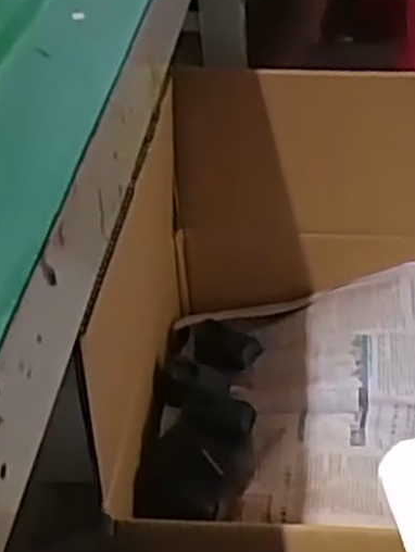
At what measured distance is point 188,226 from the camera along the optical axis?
83.9 centimetres

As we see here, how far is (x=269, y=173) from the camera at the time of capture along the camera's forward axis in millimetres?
789

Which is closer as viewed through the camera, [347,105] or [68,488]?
[347,105]

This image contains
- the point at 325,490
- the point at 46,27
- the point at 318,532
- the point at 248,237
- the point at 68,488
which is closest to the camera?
the point at 46,27

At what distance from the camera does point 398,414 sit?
0.706 metres

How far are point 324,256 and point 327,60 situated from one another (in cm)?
147.5

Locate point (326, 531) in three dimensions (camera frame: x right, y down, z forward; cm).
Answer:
(8.5, 18.4, 54.9)

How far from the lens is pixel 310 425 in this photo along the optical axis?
707 mm

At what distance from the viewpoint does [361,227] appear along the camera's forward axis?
31.95 inches

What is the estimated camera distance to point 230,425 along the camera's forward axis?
71.6 cm

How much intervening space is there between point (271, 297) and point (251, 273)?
0.038m

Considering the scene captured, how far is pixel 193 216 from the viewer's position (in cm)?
83.2

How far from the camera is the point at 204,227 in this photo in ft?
2.751

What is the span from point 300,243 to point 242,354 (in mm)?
139

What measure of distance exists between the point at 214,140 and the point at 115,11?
0.341m

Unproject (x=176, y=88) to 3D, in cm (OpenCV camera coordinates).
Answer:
(-2.7, -17.2, 74.6)

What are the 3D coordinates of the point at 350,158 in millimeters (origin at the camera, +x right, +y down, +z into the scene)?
(138, -113, 757)

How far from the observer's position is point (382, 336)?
2.506 feet

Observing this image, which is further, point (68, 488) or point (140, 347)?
point (68, 488)

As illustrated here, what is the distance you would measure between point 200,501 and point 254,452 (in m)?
0.064

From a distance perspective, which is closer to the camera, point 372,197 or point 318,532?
point 318,532

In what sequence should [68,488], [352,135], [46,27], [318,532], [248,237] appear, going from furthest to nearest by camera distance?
[68,488] → [248,237] → [352,135] → [318,532] → [46,27]

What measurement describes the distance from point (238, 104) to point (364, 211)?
6.66 inches
